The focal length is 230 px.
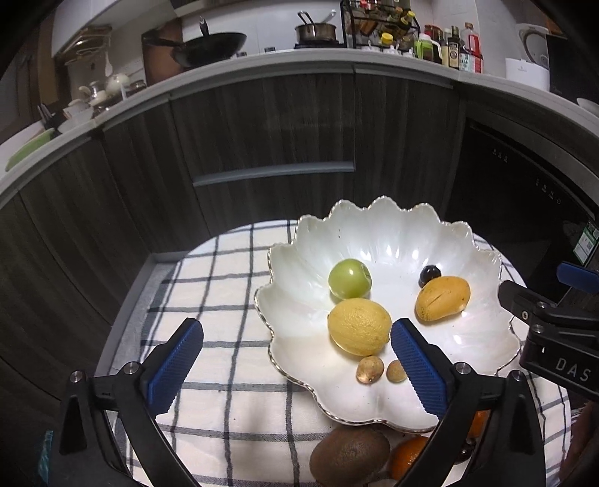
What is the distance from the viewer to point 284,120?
63.0 cm

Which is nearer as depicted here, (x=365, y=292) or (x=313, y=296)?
(x=365, y=292)

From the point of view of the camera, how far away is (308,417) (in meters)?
0.176

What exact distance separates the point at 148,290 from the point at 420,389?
116.7cm

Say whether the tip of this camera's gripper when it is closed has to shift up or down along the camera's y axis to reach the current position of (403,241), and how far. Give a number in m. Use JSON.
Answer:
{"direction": "up", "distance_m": 0.053}

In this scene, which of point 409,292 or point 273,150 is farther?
point 273,150

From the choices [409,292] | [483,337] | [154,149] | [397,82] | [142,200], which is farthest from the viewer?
[142,200]

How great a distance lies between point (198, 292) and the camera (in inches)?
11.80

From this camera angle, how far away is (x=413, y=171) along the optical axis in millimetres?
723

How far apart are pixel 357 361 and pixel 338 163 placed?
0.671 metres

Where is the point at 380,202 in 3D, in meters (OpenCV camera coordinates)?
(0.118, -0.073, 0.303)

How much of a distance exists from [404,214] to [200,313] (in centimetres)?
30.7

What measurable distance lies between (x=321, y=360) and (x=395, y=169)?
73.6cm

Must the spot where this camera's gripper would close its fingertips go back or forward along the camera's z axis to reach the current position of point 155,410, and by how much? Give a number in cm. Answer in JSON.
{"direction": "back", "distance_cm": 7.7}

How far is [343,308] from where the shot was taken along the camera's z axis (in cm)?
20.4

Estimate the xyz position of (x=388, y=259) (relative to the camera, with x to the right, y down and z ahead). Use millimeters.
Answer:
(127, 6, 303)

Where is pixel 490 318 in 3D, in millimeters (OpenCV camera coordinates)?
(220, 72, 185)

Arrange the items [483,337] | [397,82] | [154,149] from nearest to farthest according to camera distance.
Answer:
[483,337] → [397,82] → [154,149]

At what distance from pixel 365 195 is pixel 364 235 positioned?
555 millimetres

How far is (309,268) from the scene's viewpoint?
278 millimetres

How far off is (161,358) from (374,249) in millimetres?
292

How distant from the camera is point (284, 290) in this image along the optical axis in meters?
0.240

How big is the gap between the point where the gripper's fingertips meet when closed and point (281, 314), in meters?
0.093

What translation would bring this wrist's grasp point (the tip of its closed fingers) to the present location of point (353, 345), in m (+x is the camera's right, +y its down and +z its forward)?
(0.051, 0.045, 0.058)

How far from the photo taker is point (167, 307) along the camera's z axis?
0.925ft

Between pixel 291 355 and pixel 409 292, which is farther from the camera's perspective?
pixel 409 292

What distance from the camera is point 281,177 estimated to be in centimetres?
76.1
